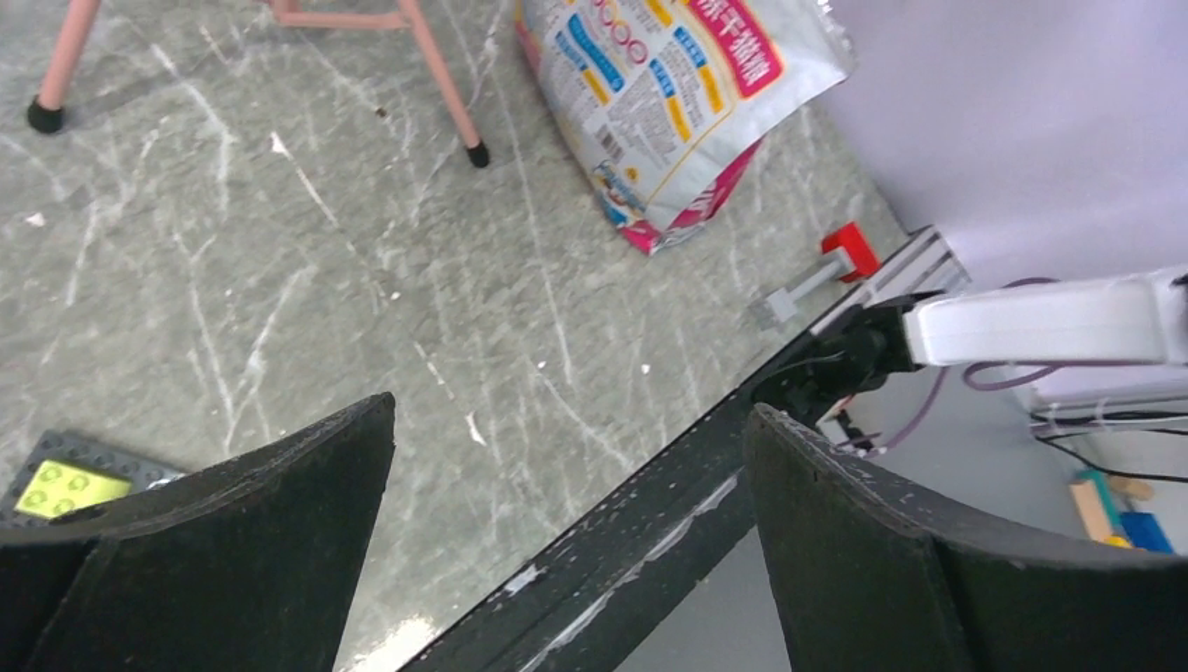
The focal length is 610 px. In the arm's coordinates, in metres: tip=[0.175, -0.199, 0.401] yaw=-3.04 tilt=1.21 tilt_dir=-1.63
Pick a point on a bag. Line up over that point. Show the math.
Bag: at (670, 76)
Going straight down, the gripper lands at: (403, 483)
Gap right in the picture ≈ 0.143 m
Gap up in the picture ≈ 0.291 m
Picture right, in the arm's axes = (cos(yaw), sin(yaw)) = (cos(-3.04), sin(-3.04)) = (-0.995, -0.101)
Picture up, in the arm's axes = (-sin(yaw), cos(yaw)) = (0.101, -0.995)
Move = gap right * picture right + gap up * picture up = 0.143 * (-0.995, -0.101) + 0.291 * (0.101, -0.995) = (-0.113, -0.304) m
Goal = tip + move = (0.175, -0.199) + (-0.113, -0.304) = (0.062, -0.503) m
Distance to move = sqrt((-0.113)^2 + (-0.304)^2) = 0.324 m
Already lined up (within 0.02 m)? 0.324 >= 0.02, so no
